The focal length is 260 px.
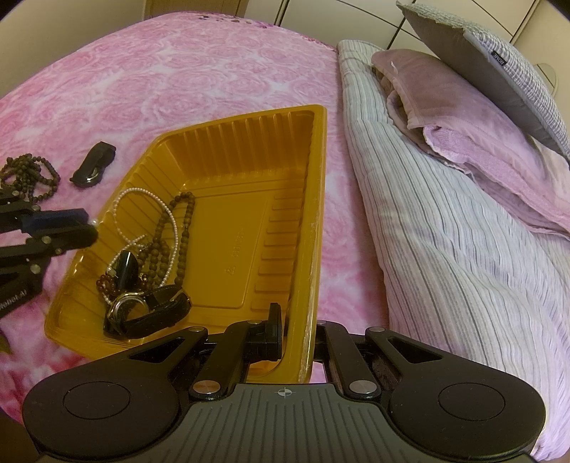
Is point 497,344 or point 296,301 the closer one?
point 296,301

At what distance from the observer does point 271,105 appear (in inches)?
19.60

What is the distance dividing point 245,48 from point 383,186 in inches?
27.21

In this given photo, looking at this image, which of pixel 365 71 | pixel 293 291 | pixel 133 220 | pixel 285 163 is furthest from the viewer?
pixel 365 71

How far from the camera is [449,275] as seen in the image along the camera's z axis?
0.215m

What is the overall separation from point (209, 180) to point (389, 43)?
7.133 ft

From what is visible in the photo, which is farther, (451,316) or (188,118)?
(188,118)

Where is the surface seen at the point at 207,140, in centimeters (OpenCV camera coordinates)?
(-9.1, -12.3, 28.6)

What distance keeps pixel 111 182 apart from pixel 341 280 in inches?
12.37

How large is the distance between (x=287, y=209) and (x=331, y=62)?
863mm

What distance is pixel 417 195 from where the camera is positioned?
0.285m

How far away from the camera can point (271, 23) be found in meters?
1.554

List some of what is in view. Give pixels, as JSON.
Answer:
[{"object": "pearl necklace", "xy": [142, 199]}, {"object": "black wristwatch", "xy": [142, 310]}, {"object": "brown bead necklace", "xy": [185, 221]}]

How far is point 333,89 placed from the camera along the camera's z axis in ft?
2.096

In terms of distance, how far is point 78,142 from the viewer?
0.293 metres

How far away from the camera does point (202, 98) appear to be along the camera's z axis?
44.5 centimetres

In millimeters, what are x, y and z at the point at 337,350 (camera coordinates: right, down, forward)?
(16, 31, 73)

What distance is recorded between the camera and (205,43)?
2.039 ft
